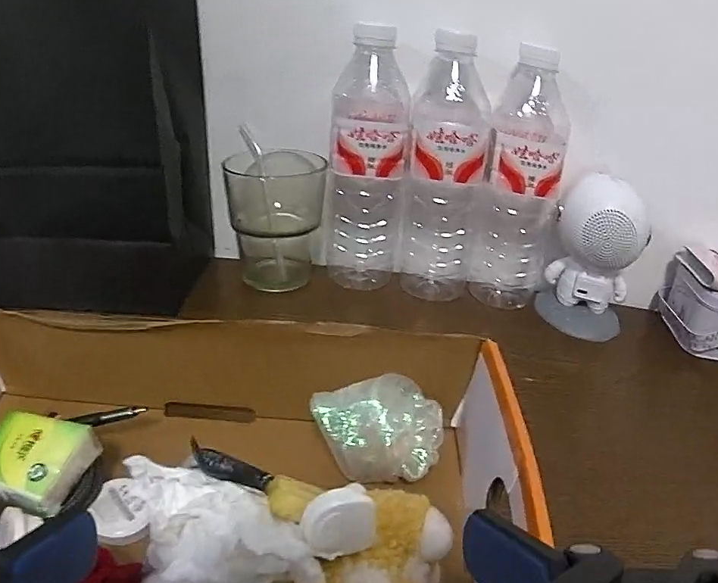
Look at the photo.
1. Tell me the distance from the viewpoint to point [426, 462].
approx. 289mm
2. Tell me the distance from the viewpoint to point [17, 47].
approx. 350mm
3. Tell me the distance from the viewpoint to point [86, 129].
approx. 378mm
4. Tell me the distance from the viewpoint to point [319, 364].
approx. 326mm
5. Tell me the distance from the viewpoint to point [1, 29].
approx. 344mm
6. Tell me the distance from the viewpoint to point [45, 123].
approx. 377mm
